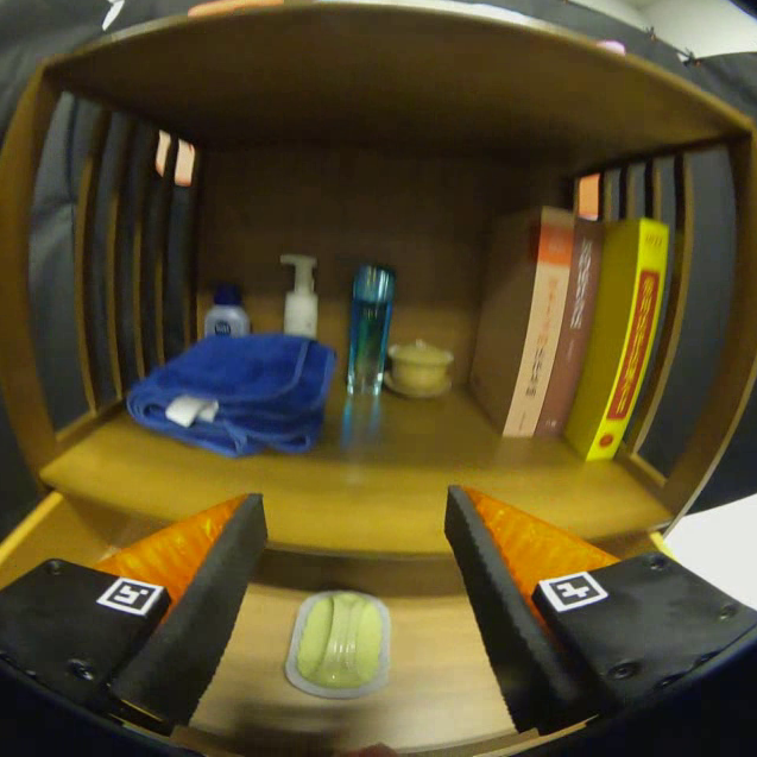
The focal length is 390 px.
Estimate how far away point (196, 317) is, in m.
0.55
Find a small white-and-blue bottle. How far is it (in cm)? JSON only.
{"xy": [227, 315], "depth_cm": 50.6}
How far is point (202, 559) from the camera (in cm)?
9.4
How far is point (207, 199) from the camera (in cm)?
50.5
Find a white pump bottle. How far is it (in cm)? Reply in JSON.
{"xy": [300, 297], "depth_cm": 50.4}
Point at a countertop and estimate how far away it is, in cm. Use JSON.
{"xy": [364, 484], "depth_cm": 30.0}
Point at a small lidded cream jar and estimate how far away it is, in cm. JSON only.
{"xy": [420, 367], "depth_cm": 47.0}
